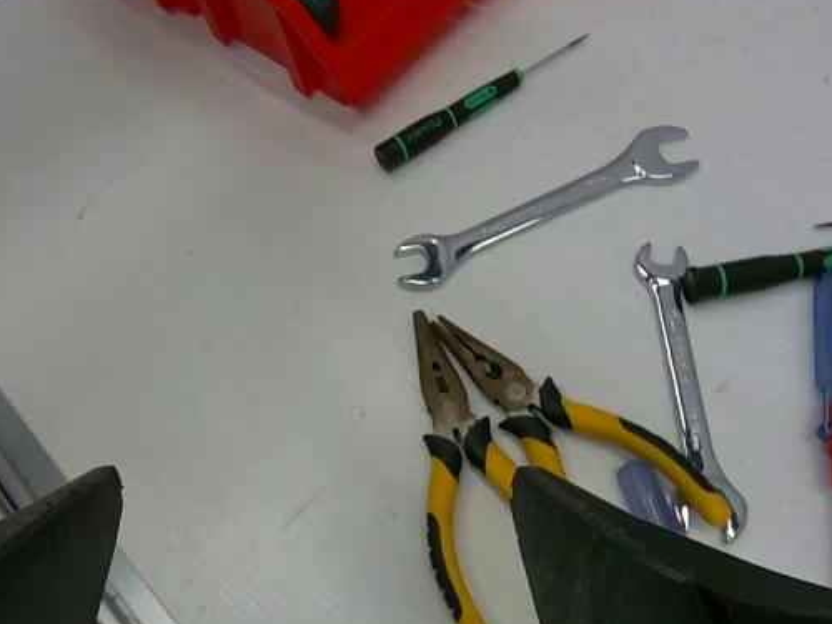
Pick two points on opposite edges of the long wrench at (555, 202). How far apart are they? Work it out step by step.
Real size ~ 13.9 cm
Endpoints: (423, 260), (663, 155)
Apparent size = sqrt((663 - 423)**2 + (260 - 155)**2) = 262 px
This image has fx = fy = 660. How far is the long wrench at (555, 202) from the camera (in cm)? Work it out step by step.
Depth = focal length * real size / apparent size = 660 * 13.9 / 262 = 35.0 cm
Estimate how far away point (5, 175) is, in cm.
48.1
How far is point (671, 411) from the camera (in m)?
0.304
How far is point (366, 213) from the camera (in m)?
0.387
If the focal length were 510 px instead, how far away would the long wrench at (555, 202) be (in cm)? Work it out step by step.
Depth = focal length * real size / apparent size = 510 * 13.9 / 262 = 27.1 cm
